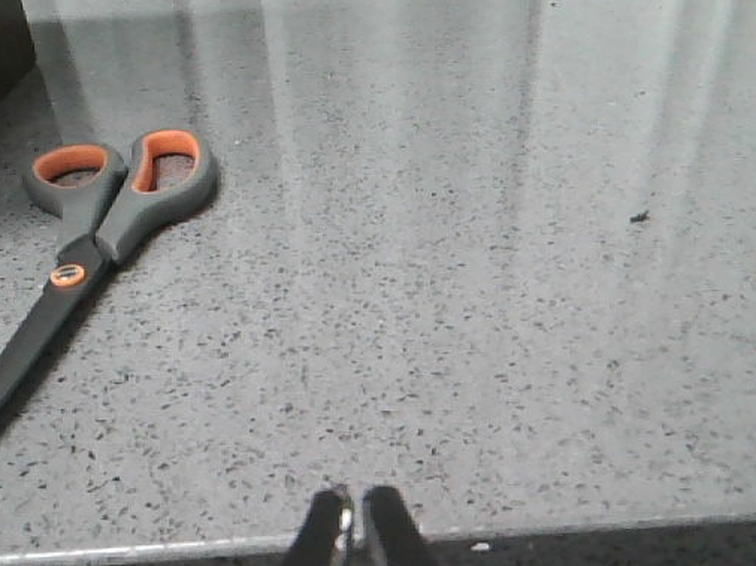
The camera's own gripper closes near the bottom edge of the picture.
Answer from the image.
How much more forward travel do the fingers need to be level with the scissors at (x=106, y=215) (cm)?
Looks like 17.9 cm.
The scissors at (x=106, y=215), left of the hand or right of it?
Left, I think.
